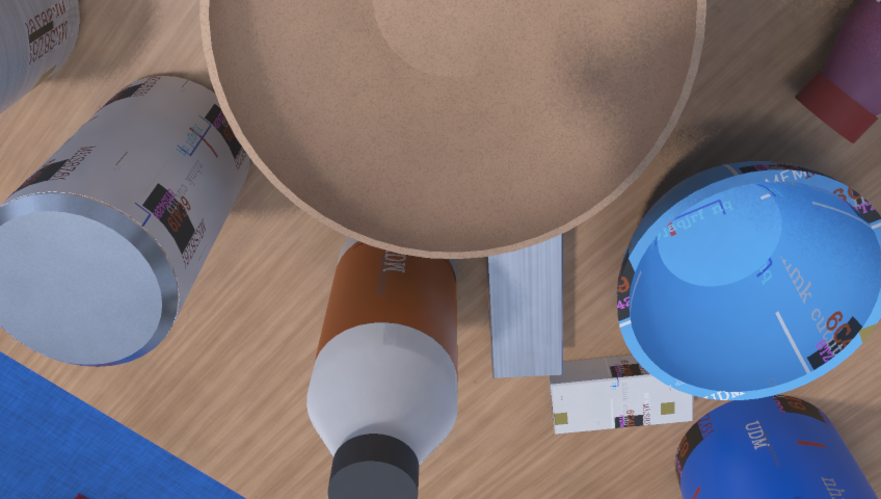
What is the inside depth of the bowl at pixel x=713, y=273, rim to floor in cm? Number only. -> 5.1
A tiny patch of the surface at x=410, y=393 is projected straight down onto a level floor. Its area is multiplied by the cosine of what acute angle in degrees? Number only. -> 62
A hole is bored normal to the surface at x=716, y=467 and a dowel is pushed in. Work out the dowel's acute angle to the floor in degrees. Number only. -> 1
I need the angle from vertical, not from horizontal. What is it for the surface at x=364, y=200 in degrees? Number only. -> 27
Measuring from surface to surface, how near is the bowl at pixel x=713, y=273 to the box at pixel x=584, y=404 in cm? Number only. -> 2.3
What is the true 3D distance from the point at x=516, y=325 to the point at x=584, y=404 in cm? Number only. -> 6.4
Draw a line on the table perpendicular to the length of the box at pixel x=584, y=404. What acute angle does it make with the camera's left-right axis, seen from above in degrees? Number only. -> 81
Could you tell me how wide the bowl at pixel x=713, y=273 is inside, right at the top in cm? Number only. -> 10.2
